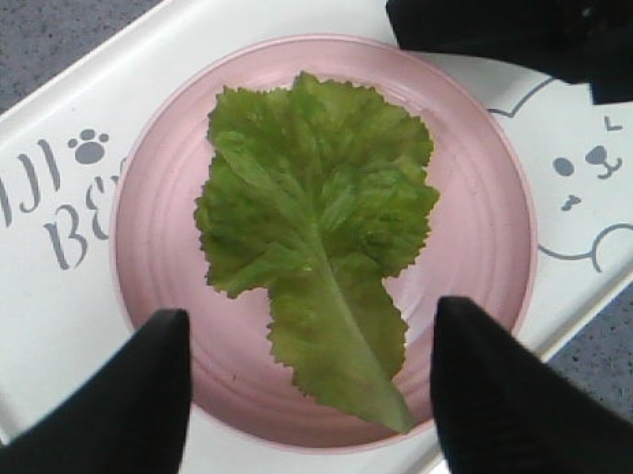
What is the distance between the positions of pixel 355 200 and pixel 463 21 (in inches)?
4.23

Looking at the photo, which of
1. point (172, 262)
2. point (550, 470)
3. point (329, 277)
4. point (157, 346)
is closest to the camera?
point (550, 470)

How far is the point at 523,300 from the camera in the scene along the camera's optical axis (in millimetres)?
320

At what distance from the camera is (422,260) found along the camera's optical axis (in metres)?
0.34

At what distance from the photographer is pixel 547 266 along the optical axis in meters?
0.34

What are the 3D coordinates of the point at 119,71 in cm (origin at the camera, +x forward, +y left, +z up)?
(35.7, 10.6, 8.9)

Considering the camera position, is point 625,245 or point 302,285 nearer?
point 302,285

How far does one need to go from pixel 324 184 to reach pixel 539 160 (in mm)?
114

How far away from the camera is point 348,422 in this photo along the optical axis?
312mm

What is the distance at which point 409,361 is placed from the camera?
1.071ft

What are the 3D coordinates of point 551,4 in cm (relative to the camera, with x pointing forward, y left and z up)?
(22.4, -7.9, 7.8)

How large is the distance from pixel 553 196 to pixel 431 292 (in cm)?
7.9

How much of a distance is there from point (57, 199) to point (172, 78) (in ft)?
0.28

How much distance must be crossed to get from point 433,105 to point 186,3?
5.78 inches

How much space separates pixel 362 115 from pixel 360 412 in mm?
146

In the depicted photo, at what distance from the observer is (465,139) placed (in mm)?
350

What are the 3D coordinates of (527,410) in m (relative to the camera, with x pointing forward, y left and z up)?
(0.083, -0.025, -0.021)

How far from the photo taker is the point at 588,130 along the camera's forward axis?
0.35 m

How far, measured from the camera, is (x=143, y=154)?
346 millimetres

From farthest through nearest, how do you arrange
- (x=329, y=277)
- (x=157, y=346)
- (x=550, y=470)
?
(x=329, y=277), (x=157, y=346), (x=550, y=470)

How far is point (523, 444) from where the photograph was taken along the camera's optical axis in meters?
0.08

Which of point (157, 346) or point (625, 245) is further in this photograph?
point (625, 245)

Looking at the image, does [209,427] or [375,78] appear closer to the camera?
[209,427]
